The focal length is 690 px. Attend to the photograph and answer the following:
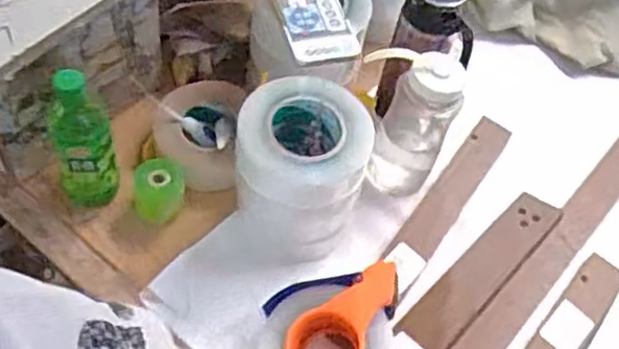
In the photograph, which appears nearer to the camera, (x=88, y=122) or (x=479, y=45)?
(x=88, y=122)

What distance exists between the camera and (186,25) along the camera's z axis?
91.6 centimetres

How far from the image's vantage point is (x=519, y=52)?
3.447 feet

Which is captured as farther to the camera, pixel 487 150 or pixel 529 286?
pixel 487 150

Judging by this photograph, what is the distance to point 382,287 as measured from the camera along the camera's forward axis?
0.73m

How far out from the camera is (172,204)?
818mm

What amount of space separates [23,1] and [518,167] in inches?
25.30

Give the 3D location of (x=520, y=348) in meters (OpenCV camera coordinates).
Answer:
(0.238, 0.196, 0.792)

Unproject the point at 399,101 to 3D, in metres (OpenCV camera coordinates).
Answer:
(0.107, -0.086, 0.824)

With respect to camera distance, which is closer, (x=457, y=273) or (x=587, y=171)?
(x=457, y=273)

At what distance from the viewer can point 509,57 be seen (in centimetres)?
103.4

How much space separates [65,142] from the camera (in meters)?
0.74

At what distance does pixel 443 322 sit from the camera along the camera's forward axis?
0.79 metres

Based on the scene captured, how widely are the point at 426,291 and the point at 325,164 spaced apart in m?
0.21

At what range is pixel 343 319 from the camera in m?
0.72

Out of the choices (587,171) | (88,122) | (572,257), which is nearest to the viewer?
(88,122)

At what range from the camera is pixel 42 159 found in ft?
2.63

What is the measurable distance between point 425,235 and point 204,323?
289mm

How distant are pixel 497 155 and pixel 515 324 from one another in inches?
9.65

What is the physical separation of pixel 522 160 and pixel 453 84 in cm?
22.7

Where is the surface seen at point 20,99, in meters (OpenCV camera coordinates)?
(-0.316, -0.082, 0.749)

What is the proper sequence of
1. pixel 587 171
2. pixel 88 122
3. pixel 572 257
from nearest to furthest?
1. pixel 88 122
2. pixel 572 257
3. pixel 587 171

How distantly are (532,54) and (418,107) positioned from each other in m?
0.33
